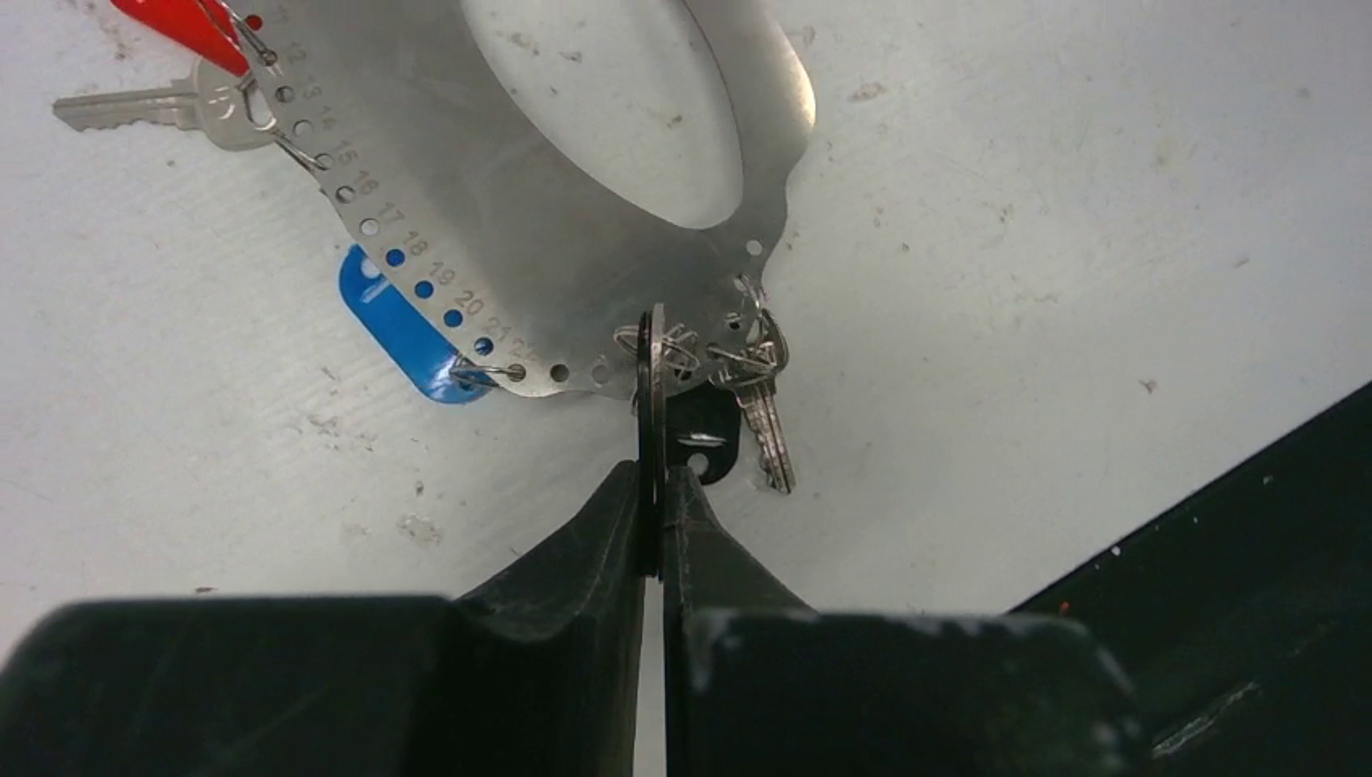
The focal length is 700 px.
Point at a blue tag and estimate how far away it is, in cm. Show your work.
Location: (405, 316)
Edge pixels: (343, 263), (464, 401)
Size in the image = √((464 - 343)² + (401 - 263)²) = 184 px
True size ≈ 4.5 cm
Depth = focal length × true size / size in the image = 700 × 4.5 / 184 = 17.1 cm
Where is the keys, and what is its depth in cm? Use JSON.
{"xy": [761, 415], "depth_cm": 19.1}
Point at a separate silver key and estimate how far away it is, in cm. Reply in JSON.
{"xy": [136, 110], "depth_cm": 17.3}
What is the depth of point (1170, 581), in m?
0.22
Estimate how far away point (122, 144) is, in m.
0.17
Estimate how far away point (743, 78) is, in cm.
19.3
